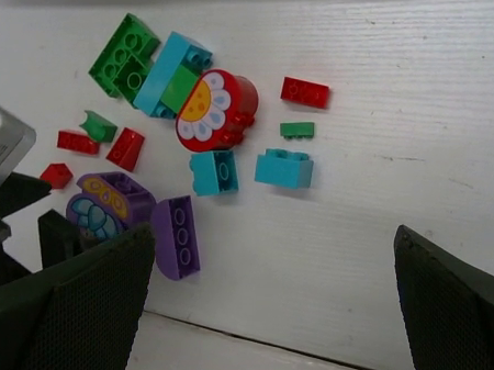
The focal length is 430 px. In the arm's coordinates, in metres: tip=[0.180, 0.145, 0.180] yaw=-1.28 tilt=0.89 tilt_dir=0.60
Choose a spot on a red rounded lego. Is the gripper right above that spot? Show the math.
Red rounded lego: at (219, 109)
Going straight down, the gripper lands at: (366, 198)
Gap right in the picture ≈ -0.098 m
Gap up in the picture ≈ 0.062 m
Picture right, in the arm's axes = (cos(yaw), sin(yaw)) = (cos(-1.28), sin(-1.28)) = (0.287, -0.958)
Picture up, in the arm's axes = (-sin(yaw), cos(yaw)) = (0.958, 0.287)
Move = gap right × picture right + gap up × picture up = -0.098 × (0.287, -0.958) + 0.062 × (0.958, 0.287) = (0.031, 0.112) m
Goal = tip + move = (0.180, 0.145) + (0.031, 0.112) = (0.211, 0.257) m
Distance to move = √(0.031² + 0.112²) = 0.116 m
Lined up (within 0.02 m)? 0.116 ≥ 0.02, so no
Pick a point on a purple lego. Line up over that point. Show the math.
Purple lego: at (172, 215)
Going straight down, the gripper lands at: (366, 198)
Gap right in the picture ≈ -0.144 m
Gap up in the picture ≈ -0.017 m
Picture right, in the arm's axes = (cos(yaw), sin(yaw)) = (cos(-1.28), sin(-1.28)) = (0.287, -0.958)
Picture up, in the arm's axes = (-sin(yaw), cos(yaw)) = (0.958, 0.287)
Move = gap right × picture right + gap up × picture up = -0.144 × (0.287, -0.958) + (-0.017) × (0.958, 0.287) = (-0.058, 0.133) m
Goal = tip + move = (0.180, 0.145) + (-0.058, 0.133) = (0.122, 0.278) m
Distance to move = √((-0.058)² + 0.133²) = 0.145 m
Lined up to begin with (within 0.02 m)? 0.145 ≥ 0.02, so no
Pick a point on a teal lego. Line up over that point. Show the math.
Teal lego: at (214, 168)
Going straight down, the gripper lands at: (366, 198)
Gap right in the picture ≈ -0.104 m
Gap up in the picture ≈ 0.020 m
Picture right, in the arm's axes = (cos(yaw), sin(yaw)) = (cos(-1.28), sin(-1.28)) = (0.287, -0.958)
Picture up, in the arm's axes = (-sin(yaw), cos(yaw)) = (0.958, 0.287)
Move = gap right × picture right + gap up × picture up = -0.104 × (0.287, -0.958) + 0.020 × (0.958, 0.287) = (-0.011, 0.105) m
Goal = tip + move = (0.180, 0.145) + (-0.011, 0.105) = (0.169, 0.250) m
Distance to move = √((-0.011)² + 0.105²) = 0.106 m
Lined up to begin with (within 0.02 m)? 0.106 ≥ 0.02, so no
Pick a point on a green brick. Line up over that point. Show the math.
Green brick: at (179, 87)
Going straight down, the gripper lands at: (366, 198)
Gap right in the picture ≈ -0.132 m
Gap up in the picture ≈ 0.079 m
Picture right, in the arm's axes = (cos(yaw), sin(yaw)) = (cos(-1.28), sin(-1.28)) = (0.287, -0.958)
Picture up, in the arm's axes = (-sin(yaw), cos(yaw)) = (0.958, 0.287)
Move = gap right × picture right + gap up × picture up = -0.132 × (0.287, -0.958) + 0.079 × (0.958, 0.287) = (0.038, 0.149) m
Goal = tip + move = (0.180, 0.145) + (0.038, 0.149) = (0.218, 0.294) m
Distance to move = √(0.038² + 0.149²) = 0.154 m
Lined up to begin with (within 0.02 m)? 0.154 ≥ 0.02, so no
